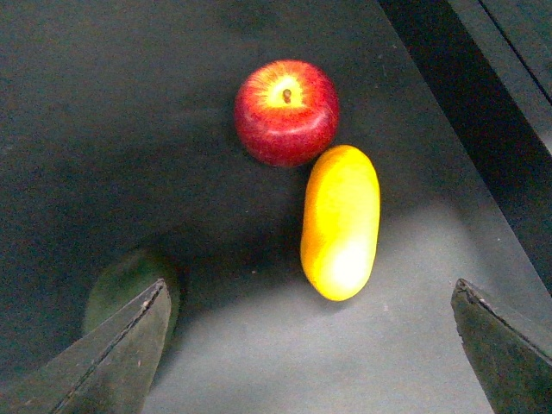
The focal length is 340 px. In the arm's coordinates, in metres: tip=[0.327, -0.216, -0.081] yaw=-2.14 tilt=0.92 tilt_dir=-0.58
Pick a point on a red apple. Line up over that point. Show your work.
Red apple: at (286, 109)
Going straight down, the gripper lands at: (281, 326)
Gap right in the picture ~ 0.000 m
Gap up in the picture ~ 0.138 m
Picture right, in the arm's axes = (cos(yaw), sin(yaw)) = (cos(-2.14), sin(-2.14)) = (-0.539, -0.842)
Picture up, in the arm's axes = (-sin(yaw), cos(yaw)) = (0.842, -0.539)
Move = gap right * picture right + gap up * picture up = 0.000 * (-0.539, -0.842) + 0.138 * (0.842, -0.539) = (0.116, -0.074) m
Goal = tip + move = (0.327, -0.216) + (0.116, -0.074) = (0.443, -0.290) m
Length of the move = sqrt(0.116**2 + (-0.074)**2) = 0.138 m
Lined up before moving (within 0.02 m)? 0.138 >= 0.02, so no
